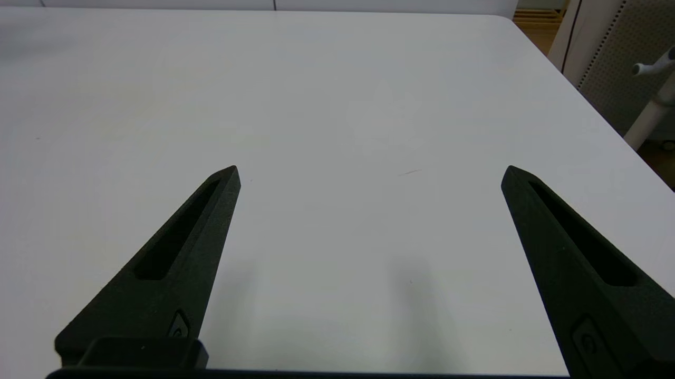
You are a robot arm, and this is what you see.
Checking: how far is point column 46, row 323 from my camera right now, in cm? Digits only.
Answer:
19.6
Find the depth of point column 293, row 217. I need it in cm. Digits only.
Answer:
25.2
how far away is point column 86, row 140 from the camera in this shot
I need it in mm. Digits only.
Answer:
308
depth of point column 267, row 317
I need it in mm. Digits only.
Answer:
203
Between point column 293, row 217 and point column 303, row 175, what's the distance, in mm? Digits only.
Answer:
45
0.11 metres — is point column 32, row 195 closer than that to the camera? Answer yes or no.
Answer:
No.
